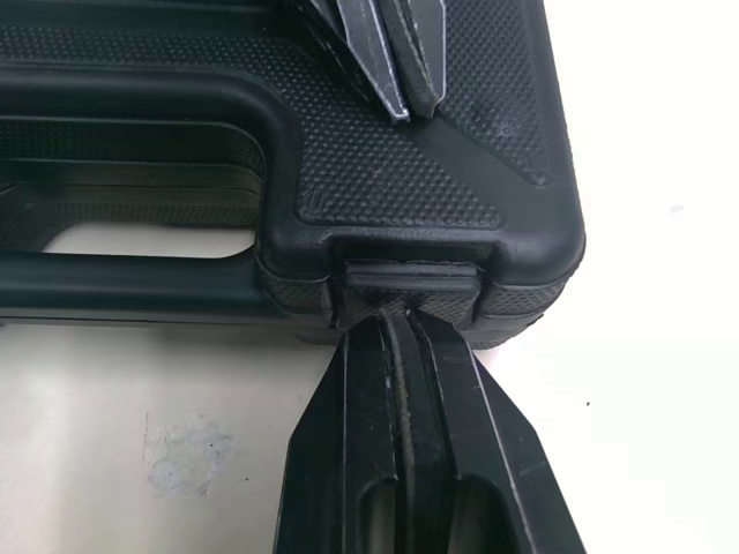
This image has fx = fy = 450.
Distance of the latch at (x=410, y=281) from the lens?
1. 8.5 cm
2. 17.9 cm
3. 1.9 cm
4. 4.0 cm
1.
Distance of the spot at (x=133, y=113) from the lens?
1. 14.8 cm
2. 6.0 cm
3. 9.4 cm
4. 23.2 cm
3.
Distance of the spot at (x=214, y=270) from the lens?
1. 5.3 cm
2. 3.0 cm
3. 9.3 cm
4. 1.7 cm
3.
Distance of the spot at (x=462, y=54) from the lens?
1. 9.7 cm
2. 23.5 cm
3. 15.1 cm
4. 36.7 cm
1.
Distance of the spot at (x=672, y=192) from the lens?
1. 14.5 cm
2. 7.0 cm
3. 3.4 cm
1.
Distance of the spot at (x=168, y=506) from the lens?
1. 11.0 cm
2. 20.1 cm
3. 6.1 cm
1.
